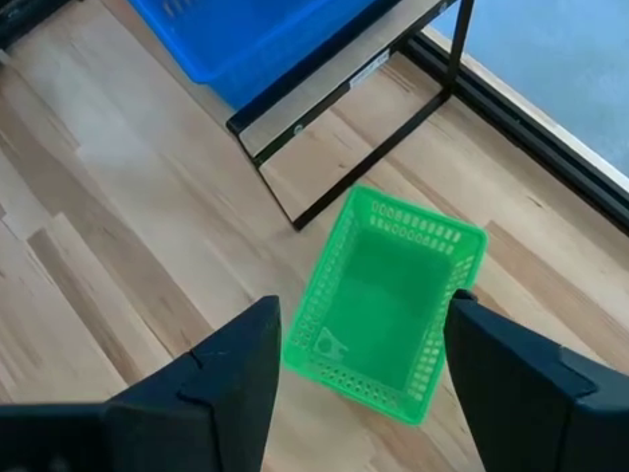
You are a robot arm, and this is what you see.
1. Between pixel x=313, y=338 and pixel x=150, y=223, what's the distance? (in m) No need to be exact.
0.20
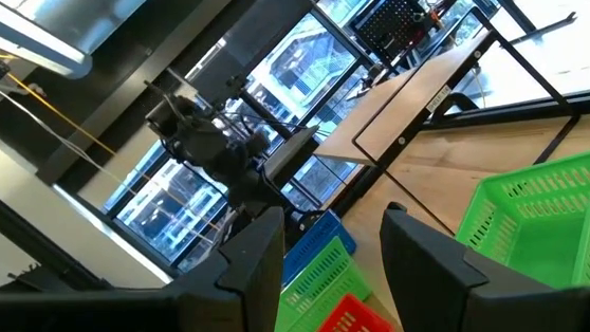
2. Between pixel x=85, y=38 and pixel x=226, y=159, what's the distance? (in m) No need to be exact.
2.72
